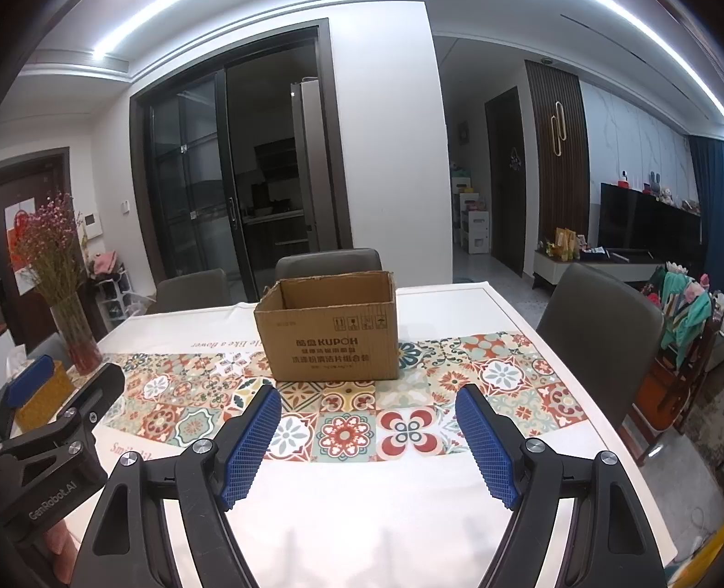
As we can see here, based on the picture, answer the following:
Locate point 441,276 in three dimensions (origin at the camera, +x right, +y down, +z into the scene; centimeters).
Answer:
(49.7, -11.4, 172.5)

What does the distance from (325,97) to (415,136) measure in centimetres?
56.5

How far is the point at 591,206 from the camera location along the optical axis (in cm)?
211.5

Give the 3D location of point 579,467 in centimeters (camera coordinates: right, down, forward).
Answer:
(6.9, 5.4, 5.7)

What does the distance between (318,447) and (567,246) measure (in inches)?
102.21

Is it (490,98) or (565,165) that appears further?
(490,98)

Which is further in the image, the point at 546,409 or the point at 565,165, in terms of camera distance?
the point at 565,165

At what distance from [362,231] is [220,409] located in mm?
1355

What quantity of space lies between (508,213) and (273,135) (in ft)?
10.333

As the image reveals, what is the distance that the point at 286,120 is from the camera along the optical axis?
3162 mm

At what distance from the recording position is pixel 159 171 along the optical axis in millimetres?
1575

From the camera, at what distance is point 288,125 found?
3193 millimetres

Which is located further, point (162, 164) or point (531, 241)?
point (531, 241)

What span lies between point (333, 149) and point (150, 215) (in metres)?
1.475

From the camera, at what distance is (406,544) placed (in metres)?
0.212

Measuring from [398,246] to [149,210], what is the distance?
1870 mm

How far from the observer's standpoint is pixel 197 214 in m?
1.712

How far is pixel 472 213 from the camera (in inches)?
136.95

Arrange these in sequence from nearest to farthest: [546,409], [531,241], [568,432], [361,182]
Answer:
1. [568,432]
2. [546,409]
3. [361,182]
4. [531,241]

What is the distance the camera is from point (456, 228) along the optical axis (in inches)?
152.04

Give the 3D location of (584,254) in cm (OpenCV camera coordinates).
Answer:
(203.2, -40.0, 200.2)

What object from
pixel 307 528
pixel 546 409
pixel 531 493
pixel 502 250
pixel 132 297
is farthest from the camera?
pixel 502 250

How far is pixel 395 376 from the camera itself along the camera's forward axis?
47.7 cm
